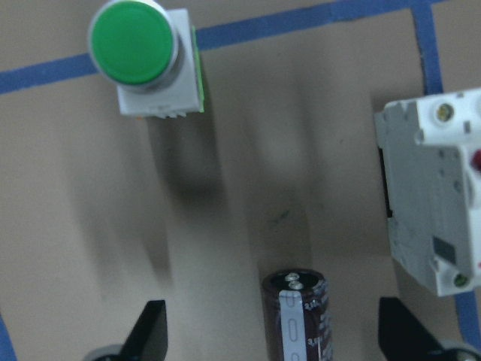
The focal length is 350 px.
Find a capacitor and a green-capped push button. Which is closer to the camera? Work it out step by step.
Capacitor: pixel (294, 293), depth ≈ 15.4 cm
Green-capped push button: pixel (131, 35), depth ≈ 10.6 cm
Compare the depths: 10.6 < 15.4
Answer: green-capped push button
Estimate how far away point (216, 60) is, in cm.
16.7
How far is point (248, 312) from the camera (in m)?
0.182
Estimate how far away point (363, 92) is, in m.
0.170
